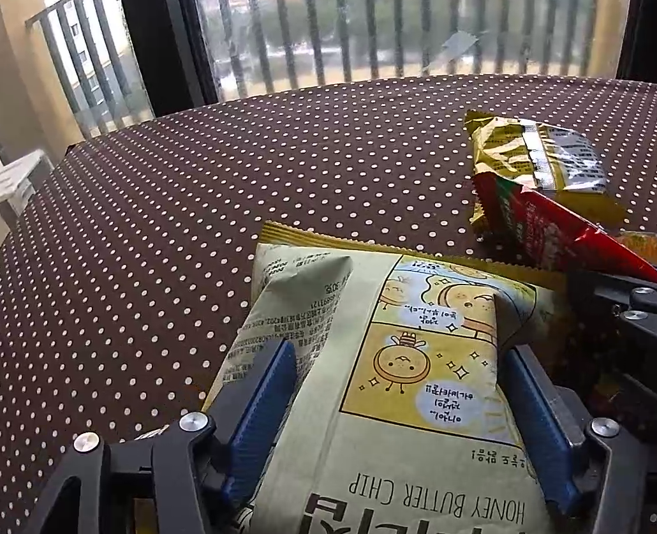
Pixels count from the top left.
(1) What is the depth value of the point at 118,429 (inches)? A rough figure will do. Answer in a sentence.
Solution: The image puts the point at 118,429 at a depth of 6 inches.
(2) How much distance lies between the point at 603,271 and the point at 424,388, point to point (inches)? A rough figure will do. Answer in a sentence.
Solution: A straight line from the point at 603,271 to the point at 424,388 would be 4 inches long.
(3) Now find how far the point at 118,429 is from the point at 357,219. I need it in inches. A rough figure will do. Answer in a sentence.
Solution: As the crow flies, the point at 357,219 to the point at 118,429 is 7 inches.
(4) What distance separates the point at 463,442 from the camera (inches)? A rough figure will do. Answer in a sentence.
Solution: From where the picture was taken, the point at 463,442 is about 3 inches away.
(5) Please report the distance between the lens and the point at 518,211. I need it in inches. A rough figure will do. Answer in a sentence.
Solution: The image puts the point at 518,211 at a depth of 6 inches.
(6) how far away is the point at 357,219 from the camera in this shot
I need it in inches. A rough figure will do. Answer in a sentence.
Solution: Along the camera's viewing axis, the point at 357,219 is 9 inches out.
(7) in the picture how much farther away the point at 369,170 is than the point at 424,388
I need it in inches. A rough figure will do. Answer in a sentence.
Solution: The offset in depth of the point at 369,170 relative to the point at 424,388 is 7 inches.
